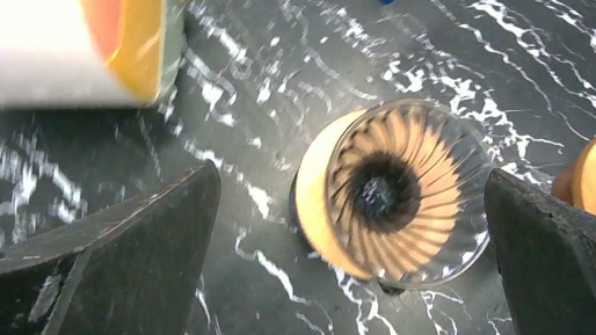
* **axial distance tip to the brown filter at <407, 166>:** 10cm
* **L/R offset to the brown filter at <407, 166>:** right: 4cm
